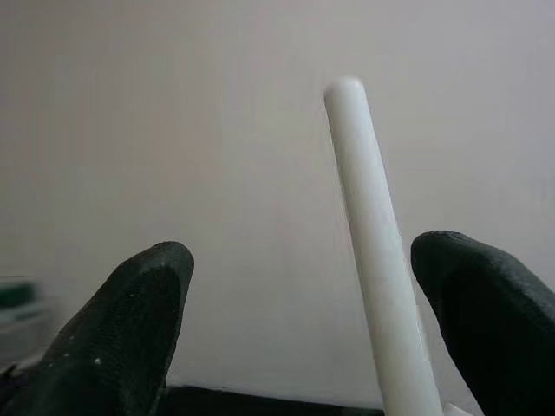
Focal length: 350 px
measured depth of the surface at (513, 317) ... 6.3 cm
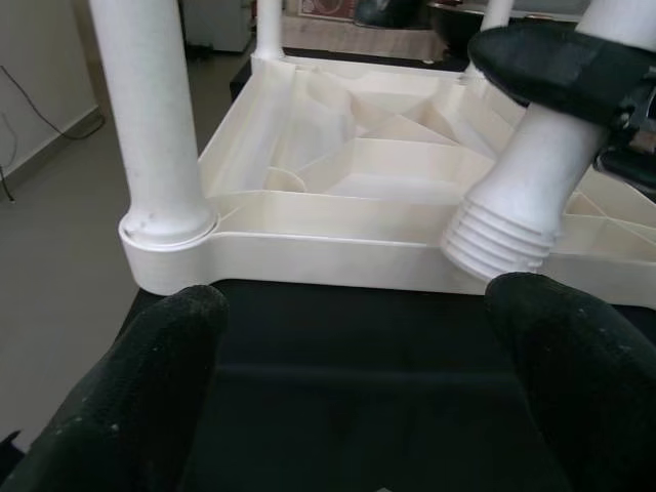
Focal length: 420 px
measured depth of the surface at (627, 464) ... 6.1 cm
